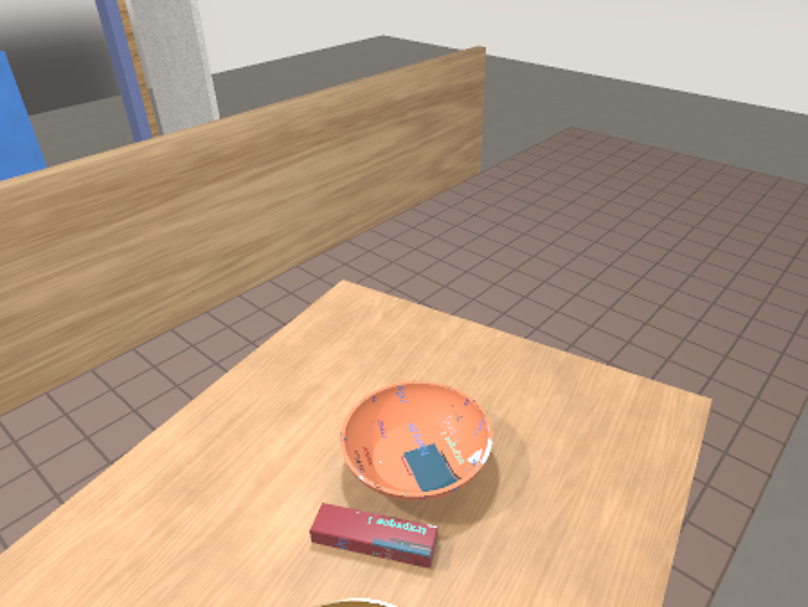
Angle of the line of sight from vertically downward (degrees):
55
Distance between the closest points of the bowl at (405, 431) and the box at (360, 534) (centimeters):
1.2
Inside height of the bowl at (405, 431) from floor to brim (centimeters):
2.4
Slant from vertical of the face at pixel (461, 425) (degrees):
49
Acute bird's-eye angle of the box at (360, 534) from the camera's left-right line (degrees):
16
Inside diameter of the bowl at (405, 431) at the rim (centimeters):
10.7
